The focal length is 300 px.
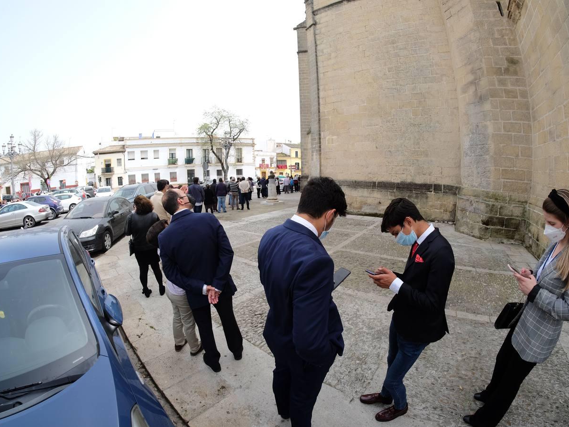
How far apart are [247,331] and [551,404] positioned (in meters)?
2.87

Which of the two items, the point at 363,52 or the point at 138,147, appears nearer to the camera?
the point at 363,52

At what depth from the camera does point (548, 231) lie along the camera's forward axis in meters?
2.04

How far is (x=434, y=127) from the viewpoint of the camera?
9322 mm

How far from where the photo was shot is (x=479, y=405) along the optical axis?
2.40 meters

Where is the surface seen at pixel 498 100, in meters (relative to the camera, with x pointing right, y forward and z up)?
(4.96, 6.99, 2.62)

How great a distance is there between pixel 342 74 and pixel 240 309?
9913 mm

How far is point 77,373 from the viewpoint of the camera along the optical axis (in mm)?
1733

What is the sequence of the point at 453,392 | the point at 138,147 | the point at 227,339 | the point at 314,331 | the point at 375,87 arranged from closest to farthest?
the point at 314,331 < the point at 453,392 < the point at 227,339 < the point at 375,87 < the point at 138,147

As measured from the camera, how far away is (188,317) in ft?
10.3

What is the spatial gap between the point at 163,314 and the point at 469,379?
372cm

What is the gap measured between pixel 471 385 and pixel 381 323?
1.15 meters

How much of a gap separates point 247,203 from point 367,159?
599 cm

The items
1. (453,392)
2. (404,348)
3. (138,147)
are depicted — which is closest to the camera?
(404,348)

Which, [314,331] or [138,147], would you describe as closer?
[314,331]

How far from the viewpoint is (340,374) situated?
2820mm

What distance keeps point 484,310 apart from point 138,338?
14.3 feet

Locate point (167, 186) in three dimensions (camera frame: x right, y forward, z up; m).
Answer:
(-2.77, 7.10, 0.64)

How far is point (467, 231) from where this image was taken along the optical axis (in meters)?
7.73

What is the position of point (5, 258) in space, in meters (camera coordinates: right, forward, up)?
(-2.27, 2.45, -0.37)

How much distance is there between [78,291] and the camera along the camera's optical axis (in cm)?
228

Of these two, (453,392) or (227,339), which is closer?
(453,392)

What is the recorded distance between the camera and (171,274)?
9.39ft
